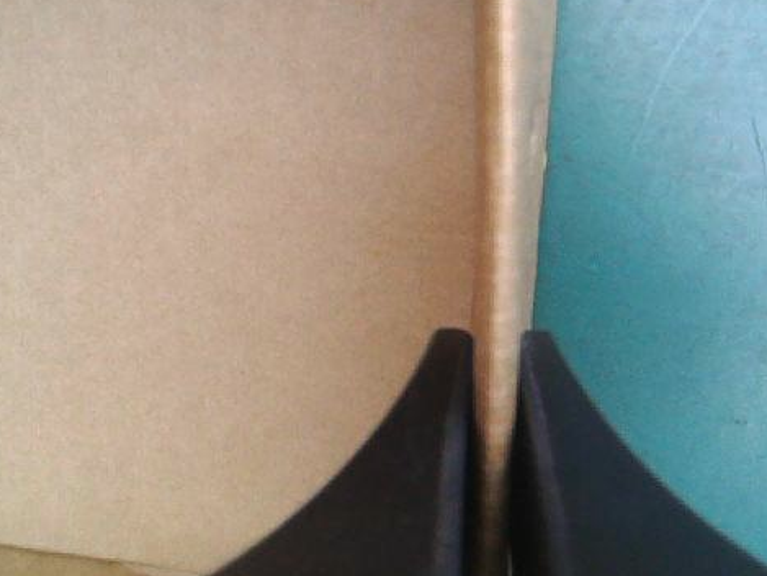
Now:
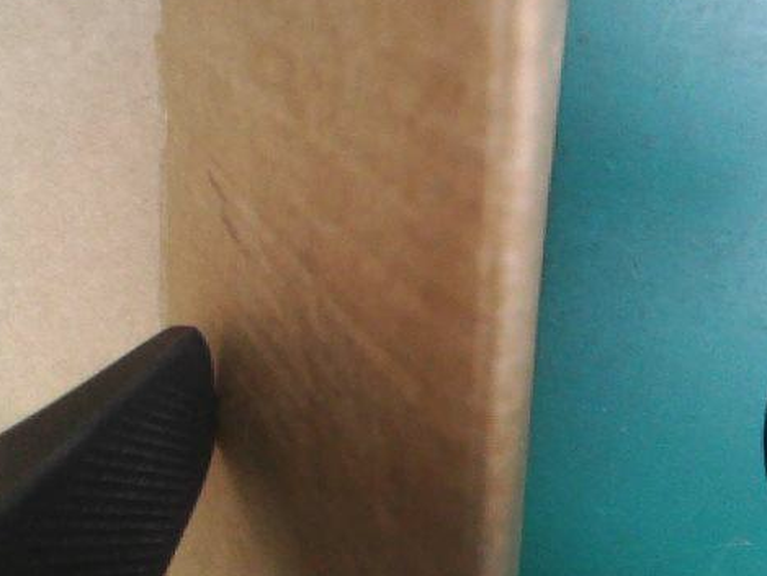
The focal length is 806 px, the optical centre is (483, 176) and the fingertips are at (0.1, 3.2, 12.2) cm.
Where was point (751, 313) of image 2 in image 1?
[724, 407]
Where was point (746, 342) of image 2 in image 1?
[721, 437]
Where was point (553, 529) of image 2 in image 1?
out of view
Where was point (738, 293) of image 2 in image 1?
[712, 387]
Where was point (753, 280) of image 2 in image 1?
[724, 374]
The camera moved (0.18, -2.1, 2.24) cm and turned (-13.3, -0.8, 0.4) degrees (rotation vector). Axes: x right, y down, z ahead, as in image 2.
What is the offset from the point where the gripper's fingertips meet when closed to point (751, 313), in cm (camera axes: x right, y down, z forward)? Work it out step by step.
In image 1: (724, 407)
Lens distortion: small
With the camera's turn undone = (724, 407) rotated by (13.3, 0.8, -0.4) degrees = (728, 213)
Disparity in y = 213 - 313 = -100 px
Pixels from centre = 213 - 176 = 37 px
Depth = (focal length * move down - pixels from centre * move ahead) / disparity = (806 * (-2.1) - 37 * 2.24) / (-100) = (-1692.6 - 82.88) / (-100) = -1775.48 / (-100) = 17.8 cm
Right of the camera = (x - centre x) * depth / focal length = (751 - 483) * 17.8 / 806 = 5.9 cm
Down from the camera = (y - centre y) * depth / focal length = (313 - 176) * 17.8 / 806 = 3.0 cm
From the fingertips = (right, down, depth) - fingertips = (5.9, 3.0, 17.8) - (0.1, 3.2, 12.2) = (5.8, -0.2, 5.6) cm
Is that point where the fingertips would close? no
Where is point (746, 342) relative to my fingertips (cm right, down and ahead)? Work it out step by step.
In image 1: (721, 437)
Lens distortion: small
With the camera's turn undone = (721, 437) rotated by (13.3, 0.8, -0.4) degrees = (723, 240)
Disparity in y = 240 - 342 = -102 px
Pixels from centre = 240 - 176 = 64 px
Depth = (focal length * move down - pixels from centre * move ahead) / disparity = (806 * (-2.1) - 64 * 2.24) / (-102) = (-1692.6 - 143.36) / (-102) = -1835.96 / (-102) = 18.0 cm
Right of the camera = (x - centre x) * depth / focal length = (746 - 483) * 18.0 / 806 = 5.9 cm
Down from the camera = (y - centre y) * depth / focal length = (342 - 176) * 18.0 / 806 = 3.7 cm
From the fingertips = (right, down, depth) - fingertips = (5.9, 3.7, 18.0) - (0.1, 3.2, 12.2) = (5.8, 0.5, 5.8) cm
Is that point where the fingertips would close? no
